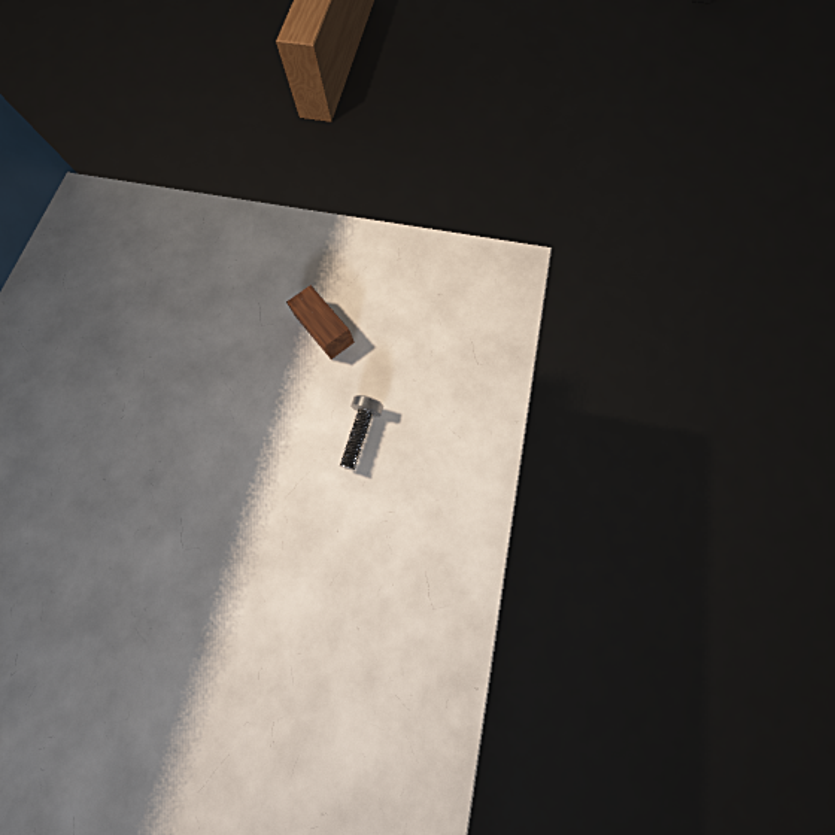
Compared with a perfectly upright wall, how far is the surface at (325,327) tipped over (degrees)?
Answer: Around 90°
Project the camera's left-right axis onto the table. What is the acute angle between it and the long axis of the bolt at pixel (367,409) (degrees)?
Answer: Around 74°
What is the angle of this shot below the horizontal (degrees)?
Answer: Around 74°
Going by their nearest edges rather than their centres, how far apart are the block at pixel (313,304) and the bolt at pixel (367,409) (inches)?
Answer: Around 3 inches
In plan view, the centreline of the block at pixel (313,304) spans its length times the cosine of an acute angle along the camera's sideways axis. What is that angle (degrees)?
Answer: Around 51°
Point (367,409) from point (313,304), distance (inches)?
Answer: Around 6 inches
